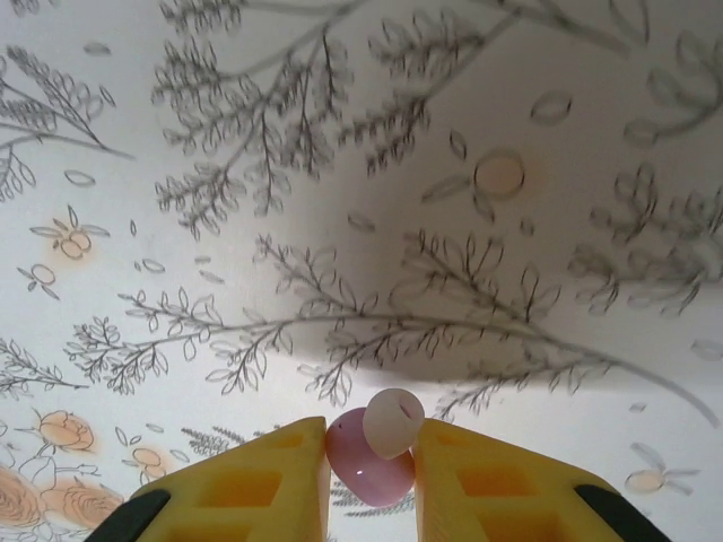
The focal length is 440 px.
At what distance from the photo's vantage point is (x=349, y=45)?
0.075 m

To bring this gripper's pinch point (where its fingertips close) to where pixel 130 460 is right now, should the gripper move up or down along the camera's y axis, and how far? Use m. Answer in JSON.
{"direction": "down", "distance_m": 0.024}

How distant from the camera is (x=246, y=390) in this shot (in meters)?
0.116

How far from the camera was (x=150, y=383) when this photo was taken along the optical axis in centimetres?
12.0

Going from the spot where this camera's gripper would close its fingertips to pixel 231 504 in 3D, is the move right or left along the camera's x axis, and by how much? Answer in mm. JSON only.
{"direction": "left", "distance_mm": 23}

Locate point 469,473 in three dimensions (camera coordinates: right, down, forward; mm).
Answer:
(17, 33, 71)

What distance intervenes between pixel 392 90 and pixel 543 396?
0.076 m

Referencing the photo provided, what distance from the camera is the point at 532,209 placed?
8.3 cm

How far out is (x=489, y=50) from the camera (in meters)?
0.072

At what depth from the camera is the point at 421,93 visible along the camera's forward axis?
0.076 metres

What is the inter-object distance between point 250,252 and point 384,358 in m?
0.039

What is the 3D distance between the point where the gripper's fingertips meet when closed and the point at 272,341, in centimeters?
3.3

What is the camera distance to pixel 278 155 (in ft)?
0.280

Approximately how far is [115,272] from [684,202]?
12.0cm

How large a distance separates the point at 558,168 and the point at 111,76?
0.279ft

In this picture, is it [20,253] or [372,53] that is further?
[20,253]

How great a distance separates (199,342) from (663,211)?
105 mm

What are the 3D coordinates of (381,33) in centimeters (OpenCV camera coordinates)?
(0.3, -4.0, 7.3)

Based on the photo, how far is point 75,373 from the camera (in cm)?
12.2

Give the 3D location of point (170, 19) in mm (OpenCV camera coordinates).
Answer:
(-34, -44, 77)

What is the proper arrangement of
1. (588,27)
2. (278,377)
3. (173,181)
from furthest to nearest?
1. (278,377)
2. (173,181)
3. (588,27)

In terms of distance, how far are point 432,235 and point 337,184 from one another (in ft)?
0.070

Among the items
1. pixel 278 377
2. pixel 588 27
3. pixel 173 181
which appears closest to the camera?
pixel 588 27

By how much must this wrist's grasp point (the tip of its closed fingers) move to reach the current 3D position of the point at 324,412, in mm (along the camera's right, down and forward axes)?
(-12, 2, 22)

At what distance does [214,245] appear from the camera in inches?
3.80

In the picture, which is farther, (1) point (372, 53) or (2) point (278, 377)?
(2) point (278, 377)
